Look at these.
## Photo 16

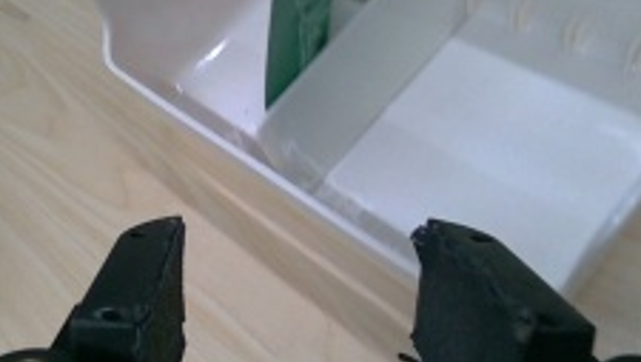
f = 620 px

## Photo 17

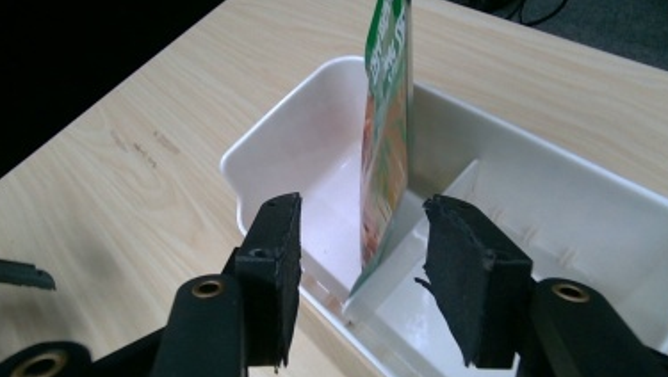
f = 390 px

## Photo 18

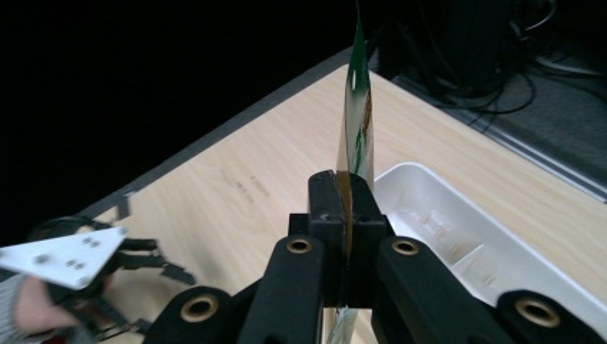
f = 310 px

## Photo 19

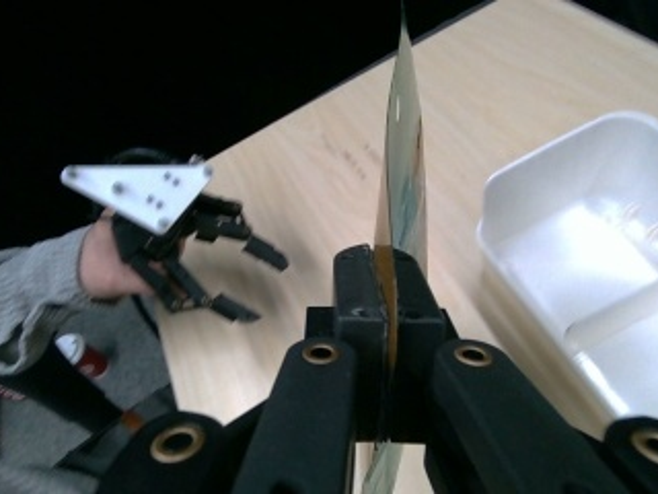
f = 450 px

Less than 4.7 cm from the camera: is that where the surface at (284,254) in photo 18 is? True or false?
false

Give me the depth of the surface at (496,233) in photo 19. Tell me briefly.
37.8 cm, roughly.

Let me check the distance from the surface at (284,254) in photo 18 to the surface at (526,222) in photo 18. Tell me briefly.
Around 41.9 cm, point to point.

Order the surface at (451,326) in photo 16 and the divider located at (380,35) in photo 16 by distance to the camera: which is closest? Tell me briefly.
That would be the surface at (451,326) in photo 16.

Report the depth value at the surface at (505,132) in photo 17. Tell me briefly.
The surface at (505,132) in photo 17 sits about 21.7 cm away.

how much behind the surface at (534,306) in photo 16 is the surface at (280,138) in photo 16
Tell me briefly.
It's 15.9 cm farther away.

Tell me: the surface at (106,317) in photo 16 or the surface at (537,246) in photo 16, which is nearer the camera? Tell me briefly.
The surface at (106,317) in photo 16 is closer to the camera.

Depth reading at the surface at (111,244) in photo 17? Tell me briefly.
Around 35.2 cm.

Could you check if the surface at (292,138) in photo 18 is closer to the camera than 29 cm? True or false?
false

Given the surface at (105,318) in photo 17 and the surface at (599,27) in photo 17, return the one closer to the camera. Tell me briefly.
I'd say the surface at (105,318) in photo 17.

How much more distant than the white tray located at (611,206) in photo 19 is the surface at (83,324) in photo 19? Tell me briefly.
92.6 cm, approximately.

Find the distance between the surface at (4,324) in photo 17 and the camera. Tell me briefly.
33.3 cm, roughly.

